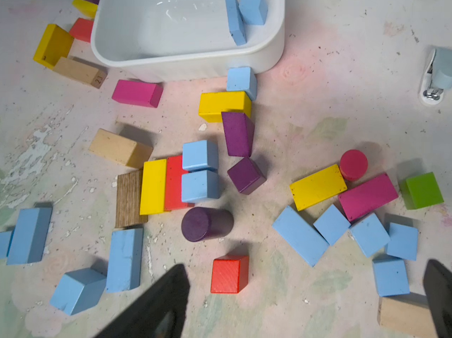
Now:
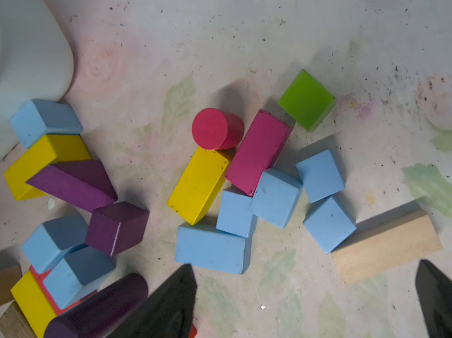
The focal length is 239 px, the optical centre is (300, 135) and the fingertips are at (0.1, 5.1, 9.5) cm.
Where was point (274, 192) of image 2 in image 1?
[374, 231]
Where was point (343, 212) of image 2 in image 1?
[406, 276]
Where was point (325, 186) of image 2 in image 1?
[402, 250]
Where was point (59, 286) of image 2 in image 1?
[191, 186]
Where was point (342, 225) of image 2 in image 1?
[401, 284]
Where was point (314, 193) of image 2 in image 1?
[393, 249]
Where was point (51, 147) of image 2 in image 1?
[243, 101]
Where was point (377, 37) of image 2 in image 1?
out of view
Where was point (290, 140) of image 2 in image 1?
[389, 203]
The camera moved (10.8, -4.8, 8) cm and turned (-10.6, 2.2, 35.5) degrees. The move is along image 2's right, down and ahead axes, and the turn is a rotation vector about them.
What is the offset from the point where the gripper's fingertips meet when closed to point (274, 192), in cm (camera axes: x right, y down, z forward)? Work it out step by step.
Same point in image 1: (374, 231)
Lens distortion: small
With the camera's turn undone = (374, 231) rotated by (10.6, -2.2, -35.5) degrees = (389, 130)
Parallax in x = 389 − 274 = 115 px
Pixels from centre = 389 − 300 = 89 px
Depth = (focal length × move right − pixels from centre × move ahead) ÷ parallax = (239 × 10.8 − 89 × 8) ÷ 115 = (2581.2 − 712) ÷ 115 = 1869.2 ÷ 115 = 16.3 cm
Right of the camera ≈ -1.7 cm
Down from the camera ≈ 3.6 cm
Offset = (right, down, depth) − fingertips = (-1.7, 3.6, 16.3) − (0.1, 5.1, 9.5) = (-1.8, -1.5, 6.8) cm
Between the fingers? no
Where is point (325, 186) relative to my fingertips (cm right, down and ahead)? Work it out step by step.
Same point in image 1: (402, 250)
Lens distortion: small
With the camera's turn undone = (402, 250) rotated by (10.6, -2.2, -35.5) degrees = (420, 129)
Parallax in x = 420 − 325 = 95 px
Pixels from centre = 420 − 300 = 120 px
Depth = (focal length × move right − pixels from centre × move ahead) ÷ parallax = (239 × 10.8 − 120 × 8) ÷ 95 = (2581.2 − 960) ÷ 95 = 1621.2 ÷ 95 = 17.1 cm
Right of the camera ≈ 1.8 cm
Down from the camera ≈ 3.4 cm
Offset = (right, down, depth) − fingertips = (1.8, 3.4, 17.1) − (0.1, 5.1, 9.5) = (1.7, -1.7, 7.6) cm
Between the fingers? no
